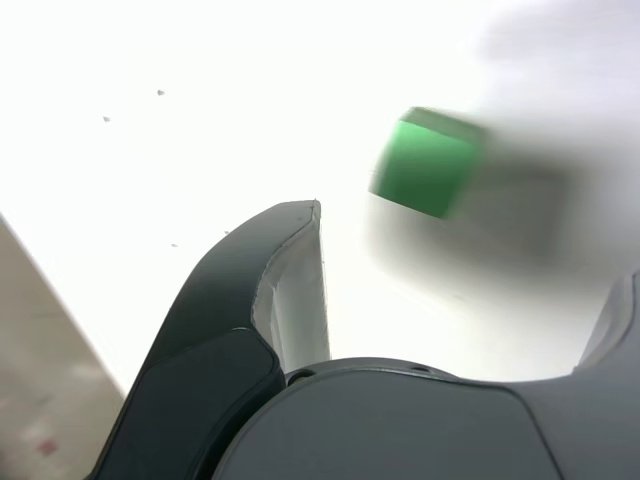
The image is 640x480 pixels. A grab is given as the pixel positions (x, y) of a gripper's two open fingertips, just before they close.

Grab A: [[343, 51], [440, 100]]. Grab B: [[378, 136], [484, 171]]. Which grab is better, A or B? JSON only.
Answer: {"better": "B", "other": "finger_hits_object"}

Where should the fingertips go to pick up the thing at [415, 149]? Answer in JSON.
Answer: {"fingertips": [[375, 135], [485, 175]]}

